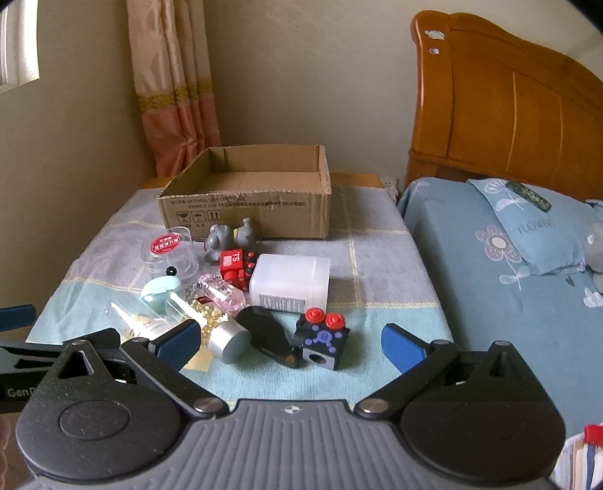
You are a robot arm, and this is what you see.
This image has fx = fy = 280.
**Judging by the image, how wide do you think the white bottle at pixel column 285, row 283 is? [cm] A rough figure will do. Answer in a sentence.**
In reality, the white bottle at pixel column 285, row 283 is 8 centimetres wide.

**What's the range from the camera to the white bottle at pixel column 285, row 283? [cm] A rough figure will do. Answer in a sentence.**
From the lens, the white bottle at pixel column 285, row 283 is about 29 centimetres away.

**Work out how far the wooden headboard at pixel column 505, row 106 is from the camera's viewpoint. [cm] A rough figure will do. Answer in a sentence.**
Relative to the camera, the wooden headboard at pixel column 505, row 106 sits at a depth of 63 centimetres.

